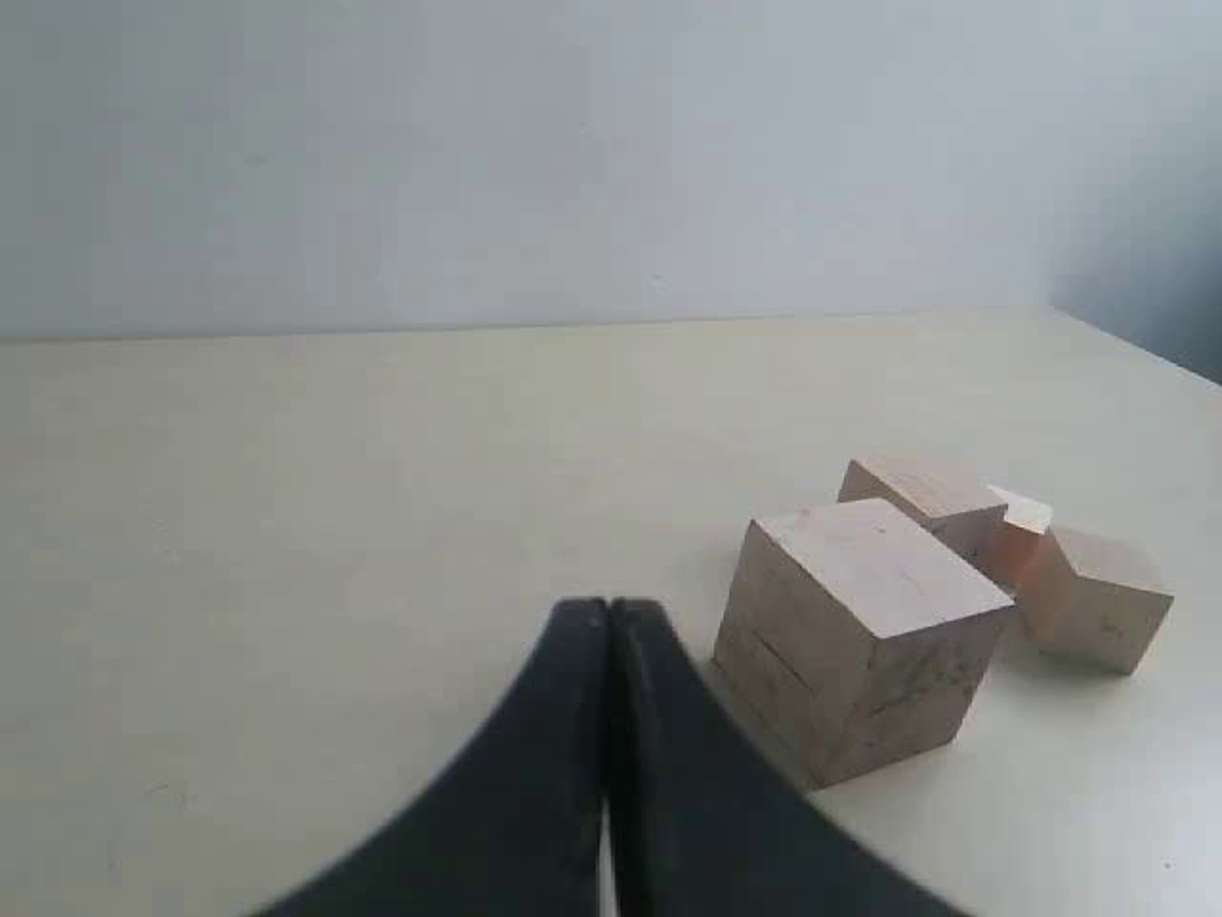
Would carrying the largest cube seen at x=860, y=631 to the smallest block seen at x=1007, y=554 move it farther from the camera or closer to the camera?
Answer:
Farther
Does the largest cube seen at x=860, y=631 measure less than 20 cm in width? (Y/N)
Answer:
Y
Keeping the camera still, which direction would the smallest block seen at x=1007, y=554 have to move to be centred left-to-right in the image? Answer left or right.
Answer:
Left
